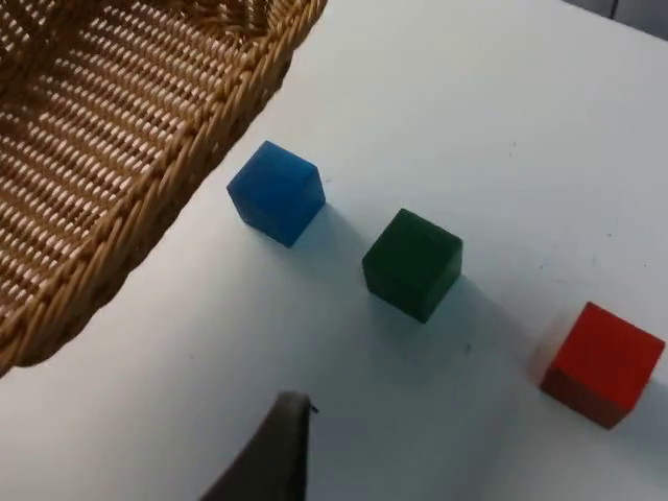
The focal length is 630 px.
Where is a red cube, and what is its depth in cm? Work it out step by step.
Position in the image: (604, 363)
Edge pixels: (576, 412), (628, 323)
Size in pixels = √((628 − 576)² + (412 − 323)²) = 103 px
True size ≈ 6.5 cm
Depth = focal length × true size / size in pixels = 630 × 6.5 / 103 = 39.8 cm
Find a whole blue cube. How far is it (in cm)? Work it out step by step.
Position in the image: (277, 192)
Edge pixels: (244, 165), (312, 219)
Size in pixels = √((312 − 244)² + (219 − 165)²) = 87 px
True size ≈ 6.5 cm
Depth = focal length × true size / size in pixels = 630 × 6.5 / 87 = 47.1 cm
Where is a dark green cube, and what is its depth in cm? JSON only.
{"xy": [412, 264], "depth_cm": 40.3}
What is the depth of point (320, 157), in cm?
51.7
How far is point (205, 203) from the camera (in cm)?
51.1
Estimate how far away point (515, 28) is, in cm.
55.1
